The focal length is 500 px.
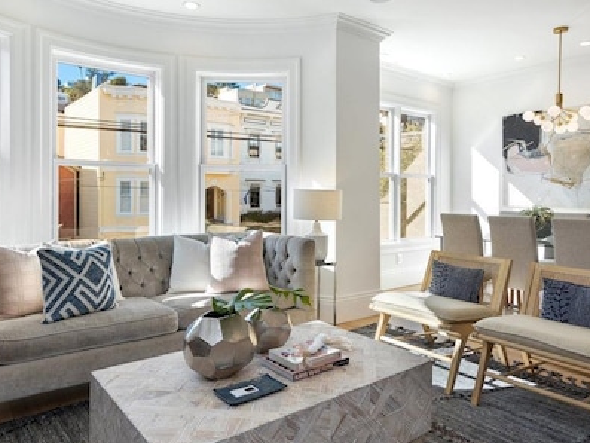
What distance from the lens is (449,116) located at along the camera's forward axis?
6.93m

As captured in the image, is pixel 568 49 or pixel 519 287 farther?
pixel 568 49

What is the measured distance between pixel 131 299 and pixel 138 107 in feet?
6.40

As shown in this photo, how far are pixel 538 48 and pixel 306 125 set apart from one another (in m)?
2.70

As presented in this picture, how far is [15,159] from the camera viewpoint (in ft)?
12.4

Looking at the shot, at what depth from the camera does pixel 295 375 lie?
1.97 meters

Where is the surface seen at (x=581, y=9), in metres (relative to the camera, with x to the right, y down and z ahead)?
(2.45, -1.79, 4.23)

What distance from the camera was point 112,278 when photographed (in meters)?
3.18

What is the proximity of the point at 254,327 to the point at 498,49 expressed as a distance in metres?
4.66

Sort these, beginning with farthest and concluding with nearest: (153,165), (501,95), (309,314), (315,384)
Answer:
(501,95) → (153,165) → (309,314) → (315,384)

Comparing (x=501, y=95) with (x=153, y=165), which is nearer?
(x=153, y=165)

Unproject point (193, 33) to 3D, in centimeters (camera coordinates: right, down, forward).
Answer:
(-90, -168, 467)

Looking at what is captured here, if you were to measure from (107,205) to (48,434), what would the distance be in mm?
2287

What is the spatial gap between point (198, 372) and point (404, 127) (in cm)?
529

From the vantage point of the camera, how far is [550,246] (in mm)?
4458

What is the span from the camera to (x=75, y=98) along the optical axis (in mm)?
4269

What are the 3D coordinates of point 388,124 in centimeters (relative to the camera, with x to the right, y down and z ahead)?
(120, -123, 635)

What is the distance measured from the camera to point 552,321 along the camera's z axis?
8.55 feet

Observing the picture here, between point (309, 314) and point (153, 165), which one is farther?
point (153, 165)

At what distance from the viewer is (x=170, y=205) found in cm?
455

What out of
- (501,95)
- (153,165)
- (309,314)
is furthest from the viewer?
(501,95)

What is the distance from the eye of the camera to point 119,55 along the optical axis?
14.3ft

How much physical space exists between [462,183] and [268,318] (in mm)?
5270
